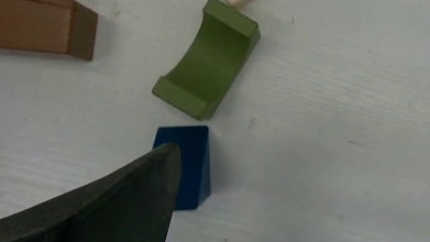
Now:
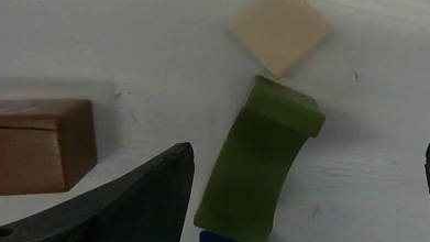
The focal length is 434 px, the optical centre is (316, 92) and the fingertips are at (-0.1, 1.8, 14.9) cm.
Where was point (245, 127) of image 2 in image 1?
[203, 25]
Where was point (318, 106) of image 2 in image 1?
[259, 28]
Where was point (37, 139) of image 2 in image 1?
[54, 13]
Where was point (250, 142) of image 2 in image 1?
[207, 41]
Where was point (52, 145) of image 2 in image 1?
[65, 18]
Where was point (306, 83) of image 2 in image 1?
[253, 15]
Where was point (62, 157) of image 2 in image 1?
[70, 29]
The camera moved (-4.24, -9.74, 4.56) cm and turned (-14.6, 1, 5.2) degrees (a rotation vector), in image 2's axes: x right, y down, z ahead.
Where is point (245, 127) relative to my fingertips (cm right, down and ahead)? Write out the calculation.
Match in image 1: (203, 25)
Lens distortion: small
Without the rotation = (203, 25) rotated by (14.6, -1, -5.2) degrees = (175, -84)
Parallax in y = -84 - 127 = -211 px
Pixels from centre = -84 - 92 = -176 px
Depth = (focal length * move down - pixels from centre * move ahead) / parallax = (434 * (-9.74) - (-176) * 4.56) / (-211) = (-4227.16 - (-802.56)) / (-211) = -3424.6 / (-211) = 16.2 cm
Right of the camera = (x - centre x) * depth / focal length = (245 - 316) * 16.2 / 434 = -2.7 cm
Down from the camera = (y - centre y) * depth / focal length = (127 - 92) * 16.2 / 434 = 1.3 cm
From the fingertips = (right, down, depth) - fingertips = (-2.7, 1.3, 16.2) - (-0.1, 1.8, 14.9) = (-2.6, -0.5, 1.3) cm
Is that point where the fingertips would close? maybe
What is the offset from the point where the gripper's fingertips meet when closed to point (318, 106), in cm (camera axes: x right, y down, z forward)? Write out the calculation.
Match in image 1: (259, 28)
Lens distortion: small
Without the rotation = (259, 28) rotated by (14.6, -1, -5.2) degrees = (236, -86)
Parallax in y = -86 - 106 = -192 px
Pixels from centre = -86 - 92 = -178 px
Depth = (focal length * move down - pixels from centre * move ahead) / parallax = (434 * (-9.74) - (-178) * 4.56) / (-192) = (-4227.16 - (-811.68)) / (-192) = -3415.48 / (-192) = 17.8 cm
Right of the camera = (x - centre x) * depth / focal length = (318 - 316) * 17.8 / 434 = 0.1 cm
Down from the camera = (y - centre y) * depth / focal length = (106 - 92) * 17.8 / 434 = 0.6 cm
From the fingertips = (right, down, depth) - fingertips = (0.1, 0.6, 17.8) - (-0.1, 1.8, 14.9) = (0.2, -1.2, 2.9) cm
Is that point where the fingertips would close? no
